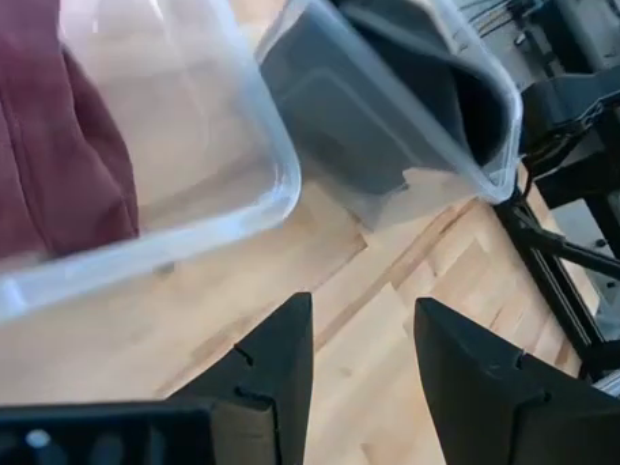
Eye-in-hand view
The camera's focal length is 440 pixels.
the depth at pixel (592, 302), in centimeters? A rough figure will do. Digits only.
73
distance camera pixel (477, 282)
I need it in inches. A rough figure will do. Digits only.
23
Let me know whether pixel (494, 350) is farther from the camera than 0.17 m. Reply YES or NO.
NO
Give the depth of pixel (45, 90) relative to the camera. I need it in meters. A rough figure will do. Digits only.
0.29
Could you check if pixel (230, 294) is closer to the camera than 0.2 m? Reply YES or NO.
NO
